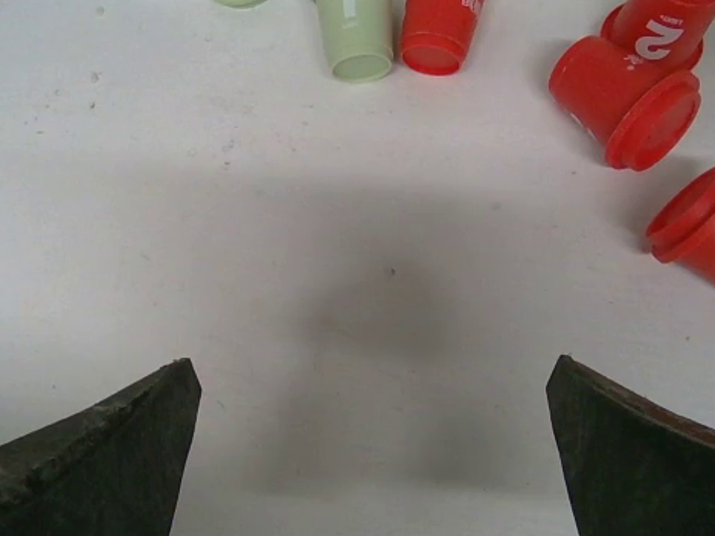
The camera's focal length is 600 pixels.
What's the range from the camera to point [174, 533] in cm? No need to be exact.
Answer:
19
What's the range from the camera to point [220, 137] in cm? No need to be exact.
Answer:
24
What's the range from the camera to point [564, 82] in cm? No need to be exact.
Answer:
21
